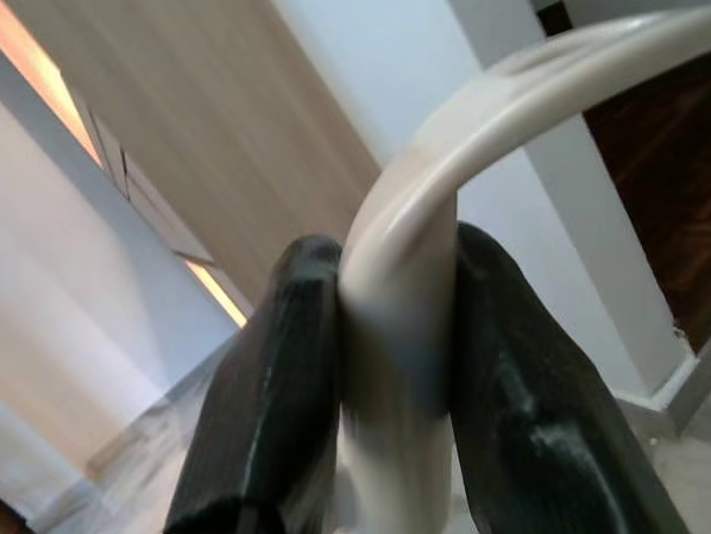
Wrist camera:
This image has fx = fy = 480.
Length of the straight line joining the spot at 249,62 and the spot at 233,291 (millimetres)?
484 mm
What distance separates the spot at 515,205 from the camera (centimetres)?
82.2 cm
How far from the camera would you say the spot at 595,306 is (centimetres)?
83.7 cm
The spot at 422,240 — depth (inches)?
2.5 in
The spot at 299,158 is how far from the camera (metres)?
0.996 m
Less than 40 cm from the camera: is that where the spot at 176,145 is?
No
